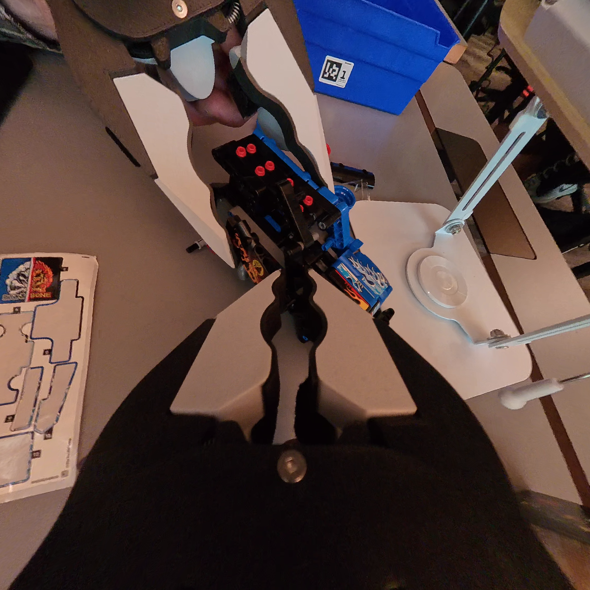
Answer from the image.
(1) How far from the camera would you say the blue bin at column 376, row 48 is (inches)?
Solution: 12.4
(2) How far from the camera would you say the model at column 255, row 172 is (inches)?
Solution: 5.9
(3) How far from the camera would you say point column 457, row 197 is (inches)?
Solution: 14.4
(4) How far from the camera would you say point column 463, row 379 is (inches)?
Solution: 9.1
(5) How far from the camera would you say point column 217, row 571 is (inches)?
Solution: 1.5
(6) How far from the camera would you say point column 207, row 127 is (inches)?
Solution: 10.8
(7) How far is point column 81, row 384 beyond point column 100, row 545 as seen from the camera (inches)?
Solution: 4.4
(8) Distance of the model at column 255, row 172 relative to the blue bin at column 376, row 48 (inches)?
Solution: 12.5
